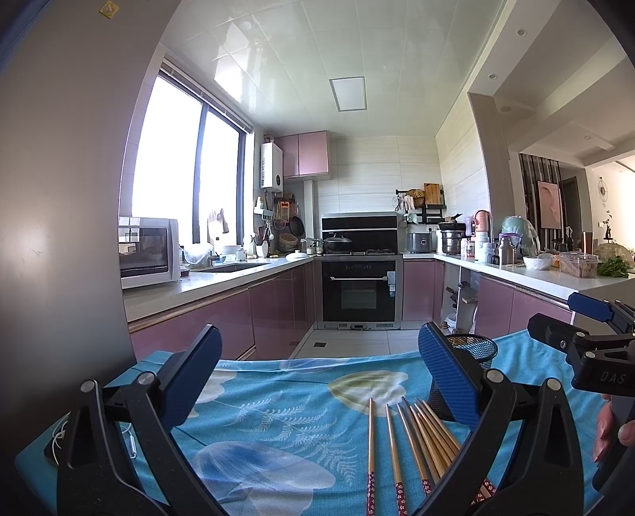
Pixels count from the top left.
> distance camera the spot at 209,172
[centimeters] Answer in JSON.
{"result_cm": 191.2}
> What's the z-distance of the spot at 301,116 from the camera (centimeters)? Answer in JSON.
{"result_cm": 233.4}
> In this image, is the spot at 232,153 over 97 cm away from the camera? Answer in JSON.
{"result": true}
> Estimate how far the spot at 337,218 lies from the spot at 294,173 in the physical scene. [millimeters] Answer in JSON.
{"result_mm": 758}
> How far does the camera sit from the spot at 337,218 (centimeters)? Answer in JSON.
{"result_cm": 291.8}
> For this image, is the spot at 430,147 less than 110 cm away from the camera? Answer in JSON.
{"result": false}
